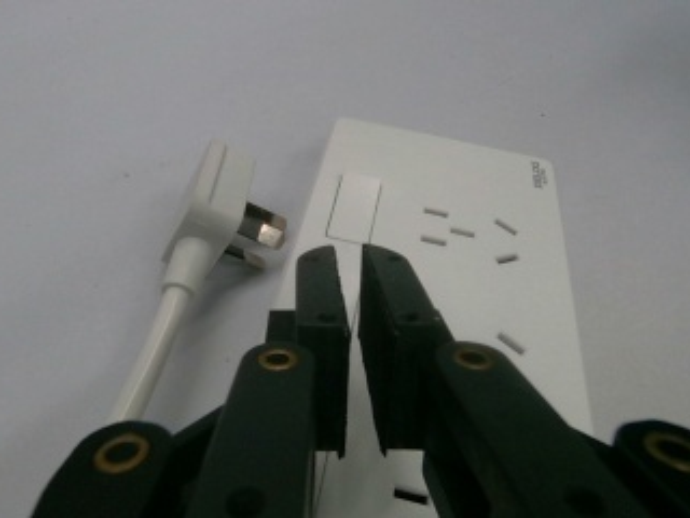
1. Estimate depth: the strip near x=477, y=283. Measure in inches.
5.6
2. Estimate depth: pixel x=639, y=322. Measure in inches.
6.9
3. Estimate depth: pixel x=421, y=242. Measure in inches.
5.9
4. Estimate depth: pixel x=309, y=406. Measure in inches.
2.4
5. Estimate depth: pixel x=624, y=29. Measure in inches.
12.8
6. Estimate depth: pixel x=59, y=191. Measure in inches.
6.8
